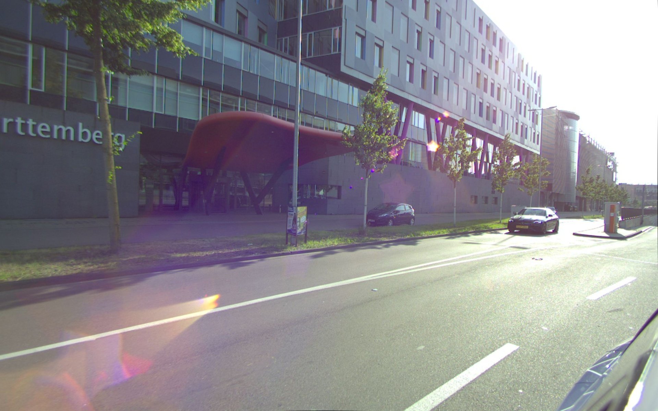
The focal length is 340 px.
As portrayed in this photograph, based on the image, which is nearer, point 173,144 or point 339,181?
point 173,144

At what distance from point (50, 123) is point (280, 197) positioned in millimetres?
15936

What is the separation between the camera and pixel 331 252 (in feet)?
31.9

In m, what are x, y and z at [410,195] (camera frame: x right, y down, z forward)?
(9.27, -0.67, 36.61)

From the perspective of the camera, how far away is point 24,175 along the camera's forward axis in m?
14.9

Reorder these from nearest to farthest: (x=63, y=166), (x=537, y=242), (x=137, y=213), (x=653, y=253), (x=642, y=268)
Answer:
(x=642, y=268)
(x=653, y=253)
(x=537, y=242)
(x=63, y=166)
(x=137, y=213)

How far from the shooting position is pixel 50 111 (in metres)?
15.5

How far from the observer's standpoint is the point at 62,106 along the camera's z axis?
54.9 ft

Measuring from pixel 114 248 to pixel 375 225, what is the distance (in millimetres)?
12732

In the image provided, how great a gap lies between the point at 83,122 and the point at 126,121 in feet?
6.22

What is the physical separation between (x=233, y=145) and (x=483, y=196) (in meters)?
41.6

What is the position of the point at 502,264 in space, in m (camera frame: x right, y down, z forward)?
(4.39, 1.49, 8.37)

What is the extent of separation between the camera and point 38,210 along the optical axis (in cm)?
1530

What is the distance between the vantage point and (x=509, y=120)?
5668cm

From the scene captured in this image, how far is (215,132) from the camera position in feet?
59.9

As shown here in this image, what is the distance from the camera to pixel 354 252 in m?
9.82

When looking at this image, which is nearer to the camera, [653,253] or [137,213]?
[653,253]

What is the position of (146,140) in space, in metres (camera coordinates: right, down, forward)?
(-10.51, -3.48, 20.03)

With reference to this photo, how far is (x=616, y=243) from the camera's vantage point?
14154mm

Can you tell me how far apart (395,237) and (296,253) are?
5.08 meters

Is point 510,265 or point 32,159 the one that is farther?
point 32,159

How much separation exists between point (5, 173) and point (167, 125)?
7.73m

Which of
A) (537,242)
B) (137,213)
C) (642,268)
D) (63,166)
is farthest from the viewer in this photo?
(137,213)
